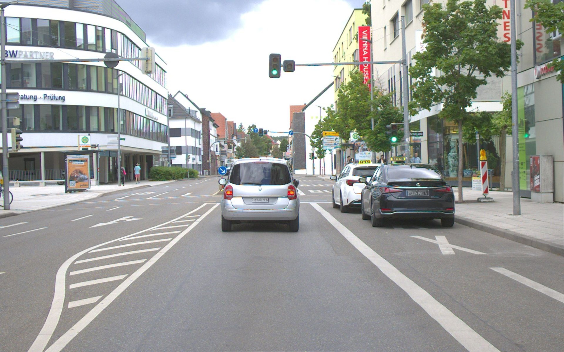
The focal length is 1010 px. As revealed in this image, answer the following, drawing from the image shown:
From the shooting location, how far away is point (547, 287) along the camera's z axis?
39.5ft

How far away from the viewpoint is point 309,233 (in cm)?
2095

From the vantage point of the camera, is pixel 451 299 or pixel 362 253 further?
pixel 362 253

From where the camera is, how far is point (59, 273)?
43.9ft

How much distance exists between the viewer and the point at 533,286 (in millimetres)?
12039

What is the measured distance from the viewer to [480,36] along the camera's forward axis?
30.6 metres

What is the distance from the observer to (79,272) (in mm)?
13226

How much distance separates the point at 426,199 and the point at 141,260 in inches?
350

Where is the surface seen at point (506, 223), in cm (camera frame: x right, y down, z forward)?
(496, 111, 2200)

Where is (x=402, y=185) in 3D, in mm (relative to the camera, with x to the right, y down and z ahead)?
(2700, 280, 22170)

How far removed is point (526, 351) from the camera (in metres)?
7.85

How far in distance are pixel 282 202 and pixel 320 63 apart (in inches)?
924

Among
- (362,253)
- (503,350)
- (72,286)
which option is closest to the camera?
(503,350)

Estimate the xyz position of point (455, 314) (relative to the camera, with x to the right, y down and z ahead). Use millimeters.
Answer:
(1711, 1375, 9819)

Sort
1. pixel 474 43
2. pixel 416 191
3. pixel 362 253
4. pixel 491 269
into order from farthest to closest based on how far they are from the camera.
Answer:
pixel 474 43 → pixel 416 191 → pixel 362 253 → pixel 491 269

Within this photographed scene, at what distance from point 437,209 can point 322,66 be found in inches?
875

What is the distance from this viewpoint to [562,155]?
29.4m

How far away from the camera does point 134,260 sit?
14.8 m

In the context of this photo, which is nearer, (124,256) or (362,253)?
(124,256)

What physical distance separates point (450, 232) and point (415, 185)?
51.3 inches

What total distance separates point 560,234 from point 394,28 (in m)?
55.2

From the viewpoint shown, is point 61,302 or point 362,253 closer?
point 61,302

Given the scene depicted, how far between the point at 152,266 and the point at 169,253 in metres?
1.91
